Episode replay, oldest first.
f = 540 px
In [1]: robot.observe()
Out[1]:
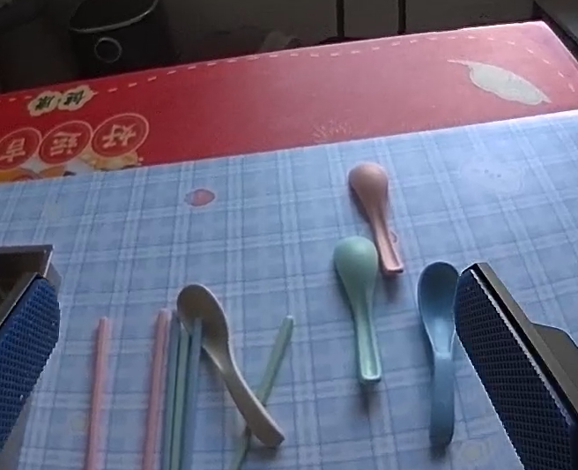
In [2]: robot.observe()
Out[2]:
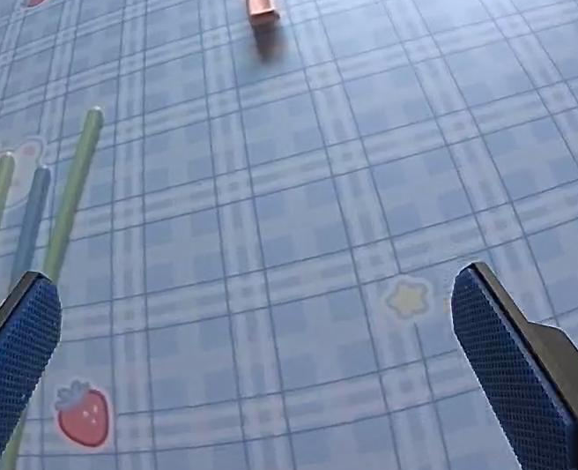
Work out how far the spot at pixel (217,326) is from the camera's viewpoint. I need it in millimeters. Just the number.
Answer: 208
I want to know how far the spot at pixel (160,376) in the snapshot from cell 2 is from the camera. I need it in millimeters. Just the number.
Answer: 203
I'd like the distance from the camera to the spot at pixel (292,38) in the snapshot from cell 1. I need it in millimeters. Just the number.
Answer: 1345
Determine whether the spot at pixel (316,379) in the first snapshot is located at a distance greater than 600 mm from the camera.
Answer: No.
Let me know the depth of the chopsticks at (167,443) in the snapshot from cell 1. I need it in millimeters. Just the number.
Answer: 366
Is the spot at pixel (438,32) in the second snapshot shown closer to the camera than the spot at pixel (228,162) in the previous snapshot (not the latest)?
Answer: Yes.
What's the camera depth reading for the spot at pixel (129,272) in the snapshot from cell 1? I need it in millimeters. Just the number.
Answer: 477
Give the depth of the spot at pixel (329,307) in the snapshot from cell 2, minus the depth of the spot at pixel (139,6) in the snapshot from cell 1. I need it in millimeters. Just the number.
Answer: -973
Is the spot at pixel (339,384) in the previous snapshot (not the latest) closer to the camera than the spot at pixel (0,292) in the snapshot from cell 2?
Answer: No.
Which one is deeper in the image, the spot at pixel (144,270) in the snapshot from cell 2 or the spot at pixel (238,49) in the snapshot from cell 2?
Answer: spot at pixel (238,49) in the snapshot from cell 2
